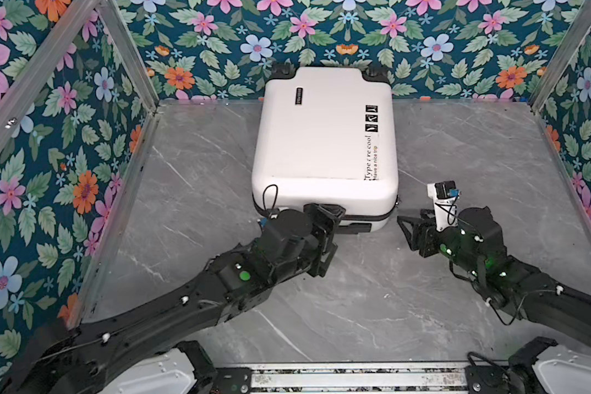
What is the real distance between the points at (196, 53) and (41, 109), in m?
0.416
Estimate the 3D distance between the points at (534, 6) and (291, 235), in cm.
86.2
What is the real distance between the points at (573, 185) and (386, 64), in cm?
60.4
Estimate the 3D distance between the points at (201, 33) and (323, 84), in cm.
37.4
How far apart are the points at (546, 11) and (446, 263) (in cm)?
68.4
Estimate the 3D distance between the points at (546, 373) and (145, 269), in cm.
79.5
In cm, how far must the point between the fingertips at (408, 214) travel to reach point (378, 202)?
8.7
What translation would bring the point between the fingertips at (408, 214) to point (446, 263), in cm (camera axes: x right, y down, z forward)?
9.4, 11.9, 4.5
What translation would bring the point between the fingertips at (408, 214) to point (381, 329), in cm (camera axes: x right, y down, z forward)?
-6.3, 22.8, -3.8
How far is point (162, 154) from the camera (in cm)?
110.1
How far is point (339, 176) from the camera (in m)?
0.806
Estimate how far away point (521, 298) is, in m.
0.596
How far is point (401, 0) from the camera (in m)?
1.007
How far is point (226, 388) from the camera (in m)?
0.750
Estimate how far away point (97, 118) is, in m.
0.997
